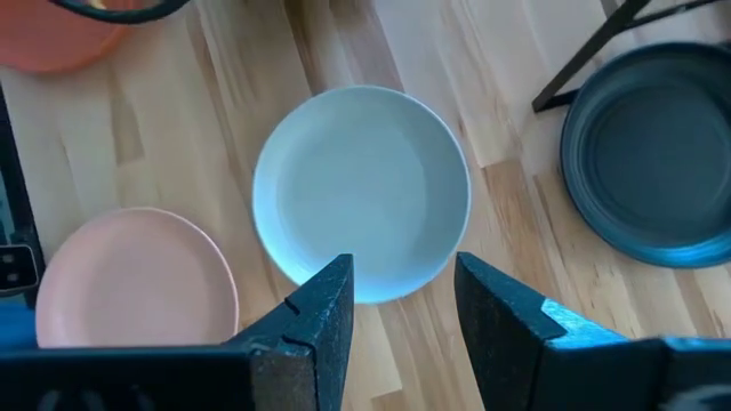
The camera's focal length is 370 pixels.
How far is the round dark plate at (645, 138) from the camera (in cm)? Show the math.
True span ≈ 18.8 cm
Opposite edges: (645, 47), (645, 260)
Apparent span = 260 − 47 = 213 px
Distance = focal length × true span ÷ apparent span = 370 × 18.8 ÷ 213 = 32.7 cm
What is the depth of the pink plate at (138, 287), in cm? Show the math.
True span ≈ 17.8 cm
Opposite edges: (42, 279), (230, 274)
Apparent span = √((230 − 42)² + (279 − 274)²) = 188 px
Distance = focal length × true span ÷ apparent span = 370 × 17.8 ÷ 188 = 35.0 cm
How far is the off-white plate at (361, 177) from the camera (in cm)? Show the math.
True span ≈ 19.5 cm
Opposite edges: (259, 160), (465, 224)
Apparent span = √((465 − 259)² + (224 − 160)²) = 216 px
Distance = focal length × true span ÷ apparent span = 370 × 19.5 ÷ 216 = 33.4 cm
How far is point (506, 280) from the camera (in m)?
0.087
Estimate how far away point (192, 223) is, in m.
0.370
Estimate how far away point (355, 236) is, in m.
0.355
